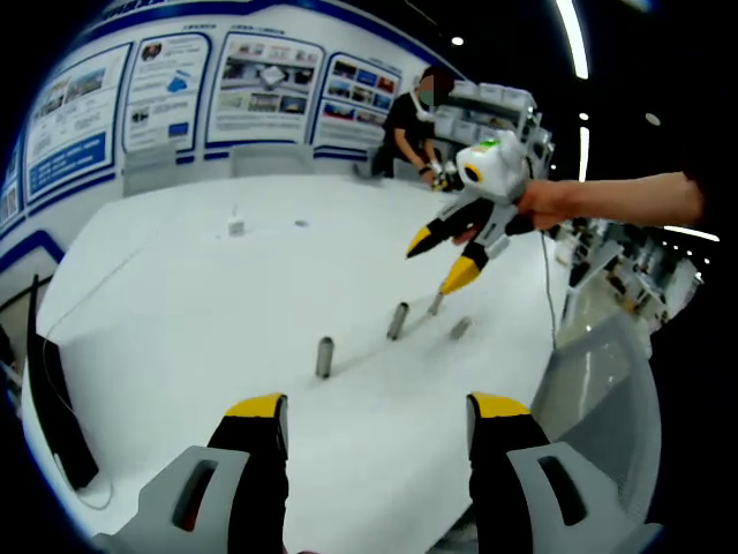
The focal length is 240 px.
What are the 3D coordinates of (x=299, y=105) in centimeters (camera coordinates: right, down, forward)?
(-66.8, -160.7, 172.6)

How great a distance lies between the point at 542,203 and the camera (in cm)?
24.2

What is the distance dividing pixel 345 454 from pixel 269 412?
15.2 cm

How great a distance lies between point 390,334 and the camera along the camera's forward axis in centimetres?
32.3

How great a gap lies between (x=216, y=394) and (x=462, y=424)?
0.27m

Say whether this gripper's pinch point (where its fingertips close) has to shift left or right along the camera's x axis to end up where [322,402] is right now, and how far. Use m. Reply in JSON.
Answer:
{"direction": "left", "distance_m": 0.055}

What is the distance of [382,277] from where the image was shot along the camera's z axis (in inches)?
17.71

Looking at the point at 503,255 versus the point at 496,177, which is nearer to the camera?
the point at 496,177

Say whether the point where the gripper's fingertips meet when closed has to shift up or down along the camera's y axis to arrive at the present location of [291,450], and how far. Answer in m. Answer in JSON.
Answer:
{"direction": "down", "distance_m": 0.093}

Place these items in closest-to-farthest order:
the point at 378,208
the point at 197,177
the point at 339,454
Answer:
the point at 339,454, the point at 378,208, the point at 197,177

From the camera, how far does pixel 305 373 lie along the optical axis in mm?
251

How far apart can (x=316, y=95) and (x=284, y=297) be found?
7.512ft

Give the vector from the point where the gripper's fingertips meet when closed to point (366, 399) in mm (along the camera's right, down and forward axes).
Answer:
(-11, 66, 125)

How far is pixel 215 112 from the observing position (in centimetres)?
128.4

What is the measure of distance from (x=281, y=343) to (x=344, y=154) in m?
2.55

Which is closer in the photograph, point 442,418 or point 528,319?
point 442,418

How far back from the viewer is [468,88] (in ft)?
6.42

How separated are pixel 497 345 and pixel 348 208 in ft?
1.95

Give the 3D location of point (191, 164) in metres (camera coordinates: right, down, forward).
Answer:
(-1.477, -0.965, 1.420)

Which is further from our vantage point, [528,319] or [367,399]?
[528,319]

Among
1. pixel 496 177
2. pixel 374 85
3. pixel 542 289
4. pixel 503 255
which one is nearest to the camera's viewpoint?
pixel 496 177

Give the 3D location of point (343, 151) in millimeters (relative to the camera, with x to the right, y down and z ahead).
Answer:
(-317, -1395, 2338)

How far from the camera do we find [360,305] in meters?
0.37

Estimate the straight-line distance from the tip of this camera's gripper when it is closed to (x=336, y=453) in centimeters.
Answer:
12.5

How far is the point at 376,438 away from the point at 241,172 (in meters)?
1.11

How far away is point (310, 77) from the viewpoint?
158.9cm

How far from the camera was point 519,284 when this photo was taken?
0.58 meters
